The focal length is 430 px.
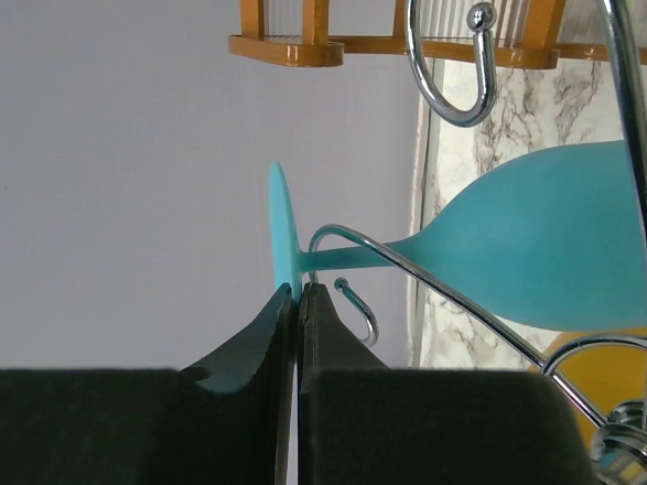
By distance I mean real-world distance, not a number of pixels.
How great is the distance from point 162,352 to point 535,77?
0.505m

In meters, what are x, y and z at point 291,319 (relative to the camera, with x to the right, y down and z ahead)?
(-0.008, 0.020, 0.112)

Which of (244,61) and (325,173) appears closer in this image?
(244,61)

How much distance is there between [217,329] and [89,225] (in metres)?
0.196

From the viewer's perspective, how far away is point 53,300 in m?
0.428

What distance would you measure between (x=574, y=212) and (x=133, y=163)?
397mm

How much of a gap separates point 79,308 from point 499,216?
17.13 inches

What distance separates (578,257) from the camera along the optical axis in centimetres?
14.7

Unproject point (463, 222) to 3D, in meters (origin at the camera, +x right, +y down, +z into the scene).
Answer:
(0.052, -0.008, 0.159)

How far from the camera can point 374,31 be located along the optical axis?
1.696ft

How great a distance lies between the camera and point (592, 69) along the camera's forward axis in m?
0.382

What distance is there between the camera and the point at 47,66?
36.6 centimetres

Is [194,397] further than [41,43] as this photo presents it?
No

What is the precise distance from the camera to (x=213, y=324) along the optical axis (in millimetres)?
534

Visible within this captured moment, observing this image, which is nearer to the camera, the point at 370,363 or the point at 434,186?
the point at 370,363

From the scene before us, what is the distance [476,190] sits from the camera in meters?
0.168

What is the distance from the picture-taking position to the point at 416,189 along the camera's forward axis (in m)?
0.619

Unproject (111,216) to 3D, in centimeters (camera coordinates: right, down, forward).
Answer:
(-21.3, -2.6, 43.2)

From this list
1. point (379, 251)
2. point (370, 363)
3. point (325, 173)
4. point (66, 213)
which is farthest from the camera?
point (325, 173)

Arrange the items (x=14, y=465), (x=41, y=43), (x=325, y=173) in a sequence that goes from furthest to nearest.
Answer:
1. (x=325, y=173)
2. (x=41, y=43)
3. (x=14, y=465)

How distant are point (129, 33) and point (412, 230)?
442mm

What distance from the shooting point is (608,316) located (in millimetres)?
154

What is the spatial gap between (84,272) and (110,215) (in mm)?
65
